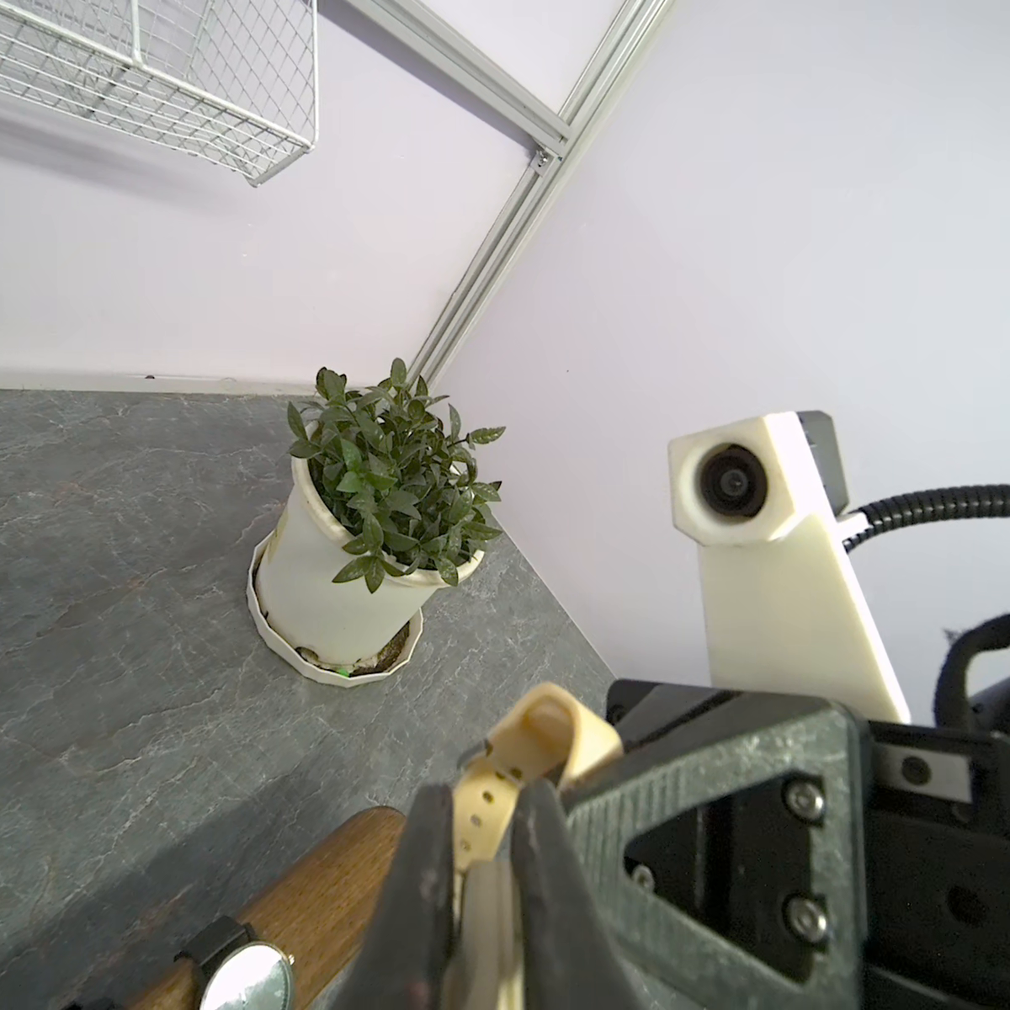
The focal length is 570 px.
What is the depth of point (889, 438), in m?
0.576
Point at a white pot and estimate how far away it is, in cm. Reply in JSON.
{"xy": [335, 619], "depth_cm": 43.5}
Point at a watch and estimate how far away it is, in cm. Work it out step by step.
Pixel: (239, 965)
Edge pixels: (192, 962), (292, 962)
Size in the image = 292 - 192 = 100 px
Real size: about 4.2 cm
Depth = focal length * real size / size in the image = 570 * 4.2 / 100 = 23.9 cm
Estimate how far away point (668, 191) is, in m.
0.682
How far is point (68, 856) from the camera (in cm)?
30.9
